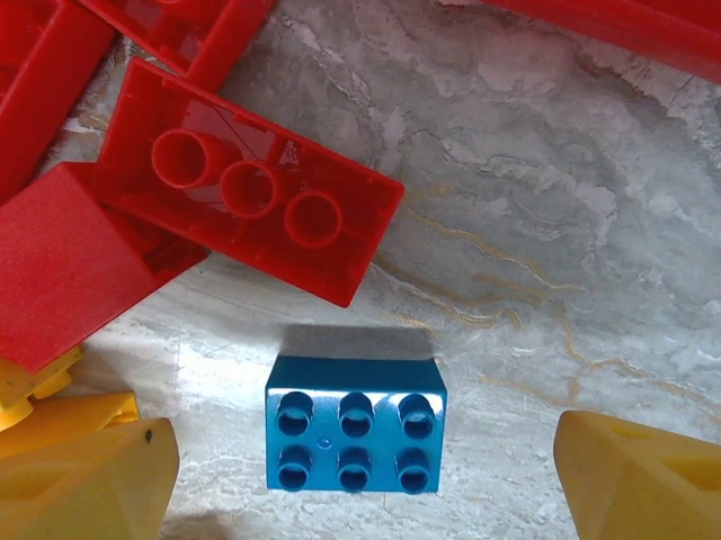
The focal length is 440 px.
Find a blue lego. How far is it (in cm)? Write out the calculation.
Position in the image: (354, 426)
Opposite edges: (266, 422), (443, 427)
Apparent size = √((443 - 266)² + (427 - 422)²) = 177 px
True size ≈ 4.7 cm
Distance = focal length × true size / apparent size = 440 × 4.7 / 177 = 11.7 cm
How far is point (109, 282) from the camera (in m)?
0.09
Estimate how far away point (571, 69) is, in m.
0.12
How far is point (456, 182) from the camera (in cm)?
12.1
